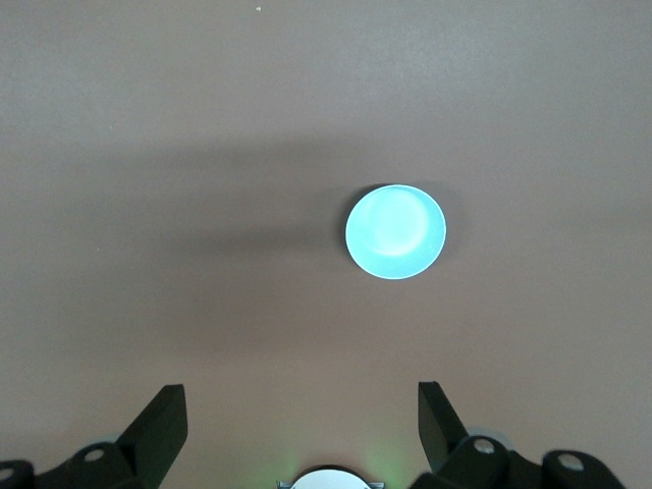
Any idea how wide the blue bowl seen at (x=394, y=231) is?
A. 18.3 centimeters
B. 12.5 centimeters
B.
